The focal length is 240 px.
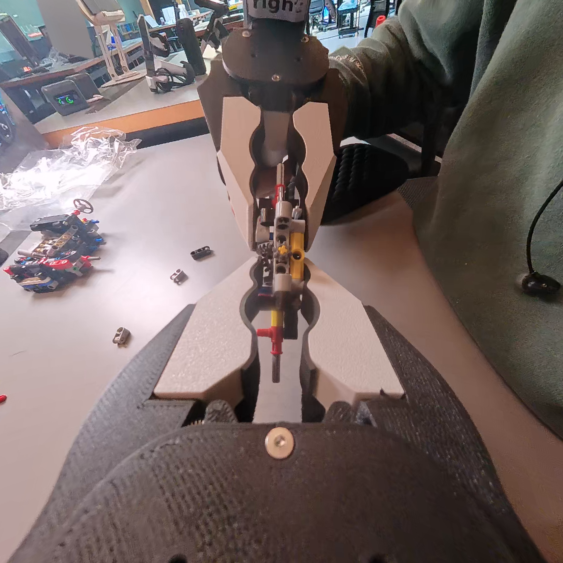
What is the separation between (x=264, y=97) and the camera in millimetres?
164

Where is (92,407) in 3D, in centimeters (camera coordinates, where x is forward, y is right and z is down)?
(19.1, -15.3, 10.2)

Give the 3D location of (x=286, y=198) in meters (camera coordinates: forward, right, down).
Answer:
(0.131, 0.003, -0.046)

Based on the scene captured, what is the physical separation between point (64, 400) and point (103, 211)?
317 mm

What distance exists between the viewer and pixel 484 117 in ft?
0.532

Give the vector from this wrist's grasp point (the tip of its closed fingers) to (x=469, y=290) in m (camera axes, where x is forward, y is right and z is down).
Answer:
(0.025, 0.141, 0.021)

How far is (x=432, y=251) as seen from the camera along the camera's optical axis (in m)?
0.215

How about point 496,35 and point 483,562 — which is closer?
point 483,562

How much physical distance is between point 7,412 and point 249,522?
285 mm

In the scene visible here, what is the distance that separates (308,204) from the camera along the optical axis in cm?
14.0

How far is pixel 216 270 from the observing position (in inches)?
10.54

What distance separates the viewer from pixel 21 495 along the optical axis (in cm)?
16.0

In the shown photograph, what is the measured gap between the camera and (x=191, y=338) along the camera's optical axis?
0.080 metres

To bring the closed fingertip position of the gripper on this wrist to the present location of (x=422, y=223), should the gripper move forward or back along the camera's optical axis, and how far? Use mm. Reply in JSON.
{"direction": "forward", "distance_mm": 88}

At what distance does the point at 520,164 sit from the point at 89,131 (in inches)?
25.67

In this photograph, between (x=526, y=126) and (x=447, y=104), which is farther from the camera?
(x=447, y=104)

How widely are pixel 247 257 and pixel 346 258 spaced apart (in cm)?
11.1

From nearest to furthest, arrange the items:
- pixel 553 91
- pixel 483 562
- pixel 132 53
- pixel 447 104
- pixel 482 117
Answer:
1. pixel 483 562
2. pixel 553 91
3. pixel 482 117
4. pixel 447 104
5. pixel 132 53

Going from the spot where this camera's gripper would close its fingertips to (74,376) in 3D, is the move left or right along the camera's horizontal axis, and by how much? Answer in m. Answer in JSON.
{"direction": "left", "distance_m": 0.185}

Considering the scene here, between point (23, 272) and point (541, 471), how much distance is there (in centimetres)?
48.2

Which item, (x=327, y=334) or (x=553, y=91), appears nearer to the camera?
(x=327, y=334)

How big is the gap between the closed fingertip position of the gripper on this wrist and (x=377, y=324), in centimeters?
8.1

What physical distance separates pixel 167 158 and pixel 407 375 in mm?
589

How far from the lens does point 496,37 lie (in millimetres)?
176

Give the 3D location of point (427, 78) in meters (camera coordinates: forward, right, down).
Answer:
(0.259, 0.160, -0.223)

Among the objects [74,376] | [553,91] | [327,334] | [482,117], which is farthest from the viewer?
[74,376]

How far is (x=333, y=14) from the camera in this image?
432.2cm
